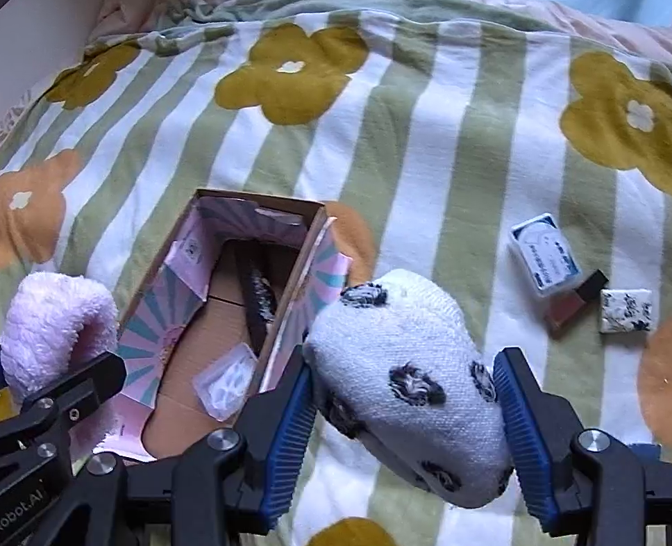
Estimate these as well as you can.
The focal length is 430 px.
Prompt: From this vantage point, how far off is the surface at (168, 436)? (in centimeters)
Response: 42.1

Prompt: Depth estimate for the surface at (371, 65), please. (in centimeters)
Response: 61.7

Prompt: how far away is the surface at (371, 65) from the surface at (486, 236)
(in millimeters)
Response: 348

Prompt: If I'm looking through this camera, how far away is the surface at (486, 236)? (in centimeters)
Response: 46.6

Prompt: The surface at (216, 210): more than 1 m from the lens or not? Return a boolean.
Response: False

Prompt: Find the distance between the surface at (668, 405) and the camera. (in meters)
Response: 0.329

